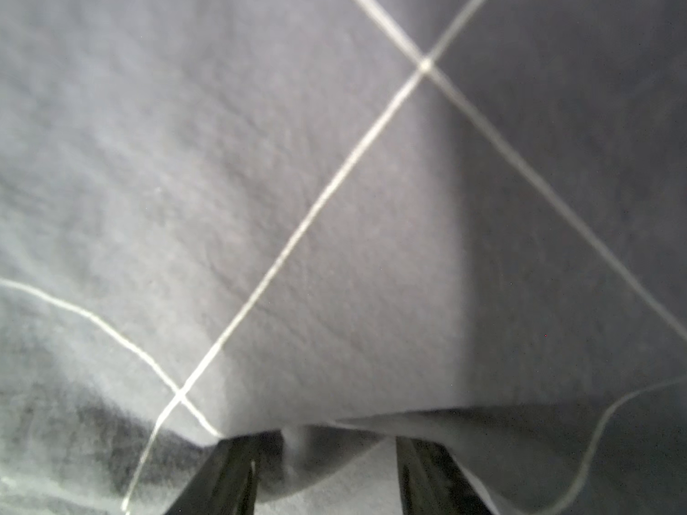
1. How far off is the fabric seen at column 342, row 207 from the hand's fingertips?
6.9 centimeters
